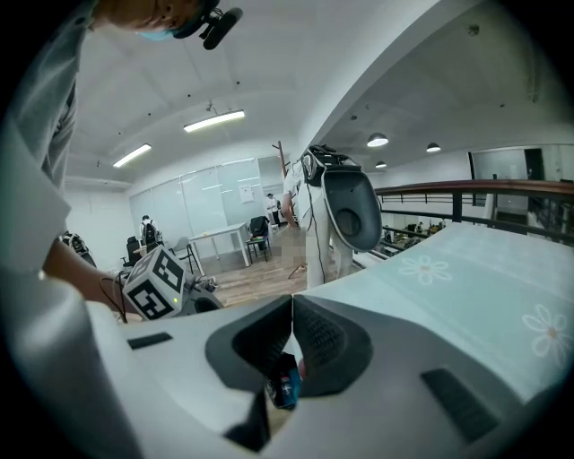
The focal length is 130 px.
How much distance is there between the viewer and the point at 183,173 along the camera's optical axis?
2.855 m

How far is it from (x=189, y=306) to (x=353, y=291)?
1.135ft

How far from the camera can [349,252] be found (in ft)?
3.139

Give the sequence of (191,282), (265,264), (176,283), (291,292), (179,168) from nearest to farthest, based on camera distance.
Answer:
(176,283)
(191,282)
(291,292)
(265,264)
(179,168)

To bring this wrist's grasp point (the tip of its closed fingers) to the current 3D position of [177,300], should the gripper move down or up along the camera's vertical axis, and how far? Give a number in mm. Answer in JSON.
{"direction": "down", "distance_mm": 49}

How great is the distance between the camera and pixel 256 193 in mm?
3375

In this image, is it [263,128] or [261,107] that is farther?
[263,128]

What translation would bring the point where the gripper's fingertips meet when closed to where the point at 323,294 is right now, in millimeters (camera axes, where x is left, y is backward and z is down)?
(-85, -211, 116)

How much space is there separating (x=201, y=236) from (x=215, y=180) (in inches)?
66.75

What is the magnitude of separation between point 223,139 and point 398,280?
13.458 feet

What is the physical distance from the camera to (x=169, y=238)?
114.03 inches

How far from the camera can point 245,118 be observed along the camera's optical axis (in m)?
2.724

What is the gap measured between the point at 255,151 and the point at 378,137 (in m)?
3.006

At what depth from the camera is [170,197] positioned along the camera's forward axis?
2835 mm

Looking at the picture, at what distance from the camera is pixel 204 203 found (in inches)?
121.21

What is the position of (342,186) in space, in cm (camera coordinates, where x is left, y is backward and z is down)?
(-27.7, -70.9, -23.3)

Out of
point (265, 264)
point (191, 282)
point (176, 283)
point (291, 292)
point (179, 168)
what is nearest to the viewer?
point (176, 283)

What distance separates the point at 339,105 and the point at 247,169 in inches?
102.82

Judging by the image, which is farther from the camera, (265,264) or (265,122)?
(265,122)

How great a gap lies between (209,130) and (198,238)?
2744 millimetres

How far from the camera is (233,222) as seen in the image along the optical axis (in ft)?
10.822

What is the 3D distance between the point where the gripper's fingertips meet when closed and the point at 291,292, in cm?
158.5

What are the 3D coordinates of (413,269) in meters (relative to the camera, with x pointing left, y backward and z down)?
(-0.345, -0.299, 0.118)

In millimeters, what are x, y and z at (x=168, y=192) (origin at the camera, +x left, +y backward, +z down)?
(3305, -2800, -949)

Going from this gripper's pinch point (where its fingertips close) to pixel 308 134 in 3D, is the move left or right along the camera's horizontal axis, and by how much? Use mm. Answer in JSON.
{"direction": "right", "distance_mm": 345}

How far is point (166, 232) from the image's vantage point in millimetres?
2862

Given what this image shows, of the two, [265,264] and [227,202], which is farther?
[227,202]
